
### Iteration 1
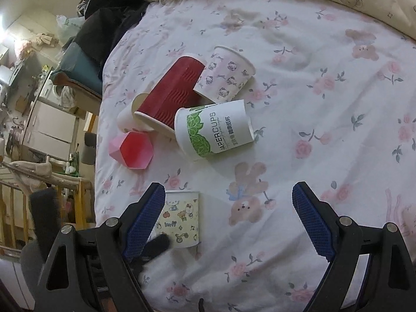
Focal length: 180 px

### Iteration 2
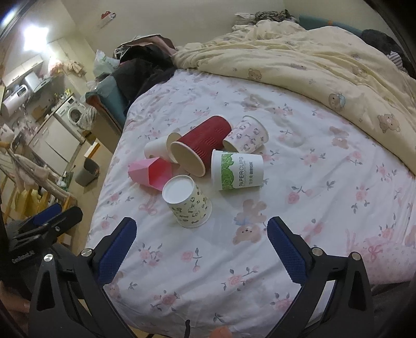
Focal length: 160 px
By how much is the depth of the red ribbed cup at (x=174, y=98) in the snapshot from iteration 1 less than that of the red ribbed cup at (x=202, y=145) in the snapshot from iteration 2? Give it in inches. 1.6 inches.
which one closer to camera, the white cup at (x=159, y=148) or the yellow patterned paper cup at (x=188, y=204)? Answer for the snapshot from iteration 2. The yellow patterned paper cup.
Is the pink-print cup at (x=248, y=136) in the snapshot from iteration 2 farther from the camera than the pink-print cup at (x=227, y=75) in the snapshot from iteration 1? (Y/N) Y.
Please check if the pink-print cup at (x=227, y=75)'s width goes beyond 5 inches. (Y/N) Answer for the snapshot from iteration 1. N.
